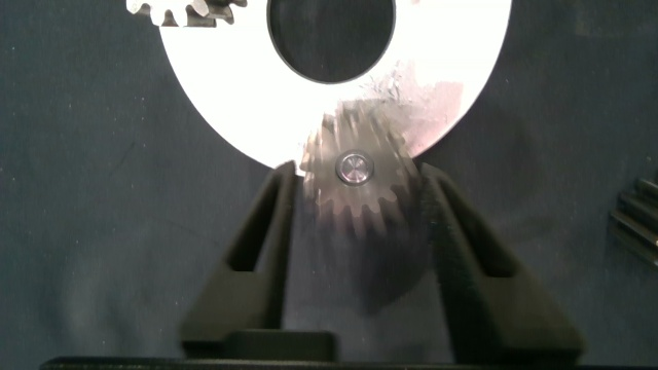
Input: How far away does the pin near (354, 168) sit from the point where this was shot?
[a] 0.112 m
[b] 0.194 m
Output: a
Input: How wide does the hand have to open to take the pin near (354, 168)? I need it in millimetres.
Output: 12 mm.
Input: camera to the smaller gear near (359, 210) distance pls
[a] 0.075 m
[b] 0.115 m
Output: b
